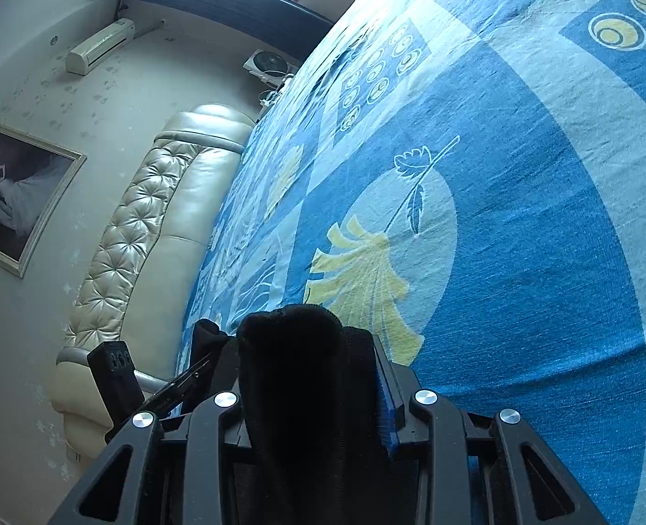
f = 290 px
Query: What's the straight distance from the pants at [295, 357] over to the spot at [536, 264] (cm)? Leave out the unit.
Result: 8.2
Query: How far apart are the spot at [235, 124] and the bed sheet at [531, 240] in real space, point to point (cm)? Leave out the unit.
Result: 177.8
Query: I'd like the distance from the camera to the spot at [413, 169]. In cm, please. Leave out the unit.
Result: 15.3
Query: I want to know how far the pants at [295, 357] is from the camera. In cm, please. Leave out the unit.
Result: 7.4
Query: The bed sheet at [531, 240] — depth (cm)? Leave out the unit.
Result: 7.9
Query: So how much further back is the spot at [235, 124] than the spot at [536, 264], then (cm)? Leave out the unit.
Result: 145.6
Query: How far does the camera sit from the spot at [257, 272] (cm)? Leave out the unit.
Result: 37.1
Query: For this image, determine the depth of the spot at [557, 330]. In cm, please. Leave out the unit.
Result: 6.1
